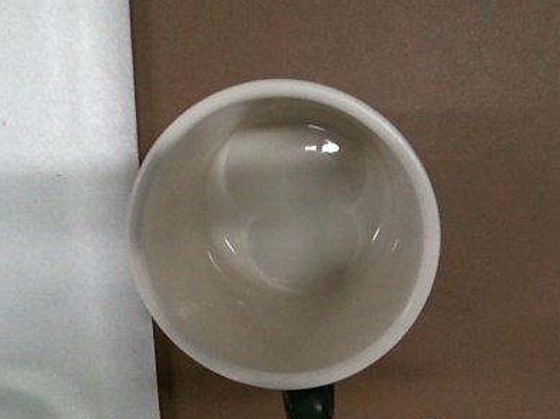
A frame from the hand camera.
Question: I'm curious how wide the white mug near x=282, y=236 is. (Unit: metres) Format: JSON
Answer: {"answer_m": 0.101}

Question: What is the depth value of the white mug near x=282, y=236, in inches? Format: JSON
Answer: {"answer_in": 9.9}

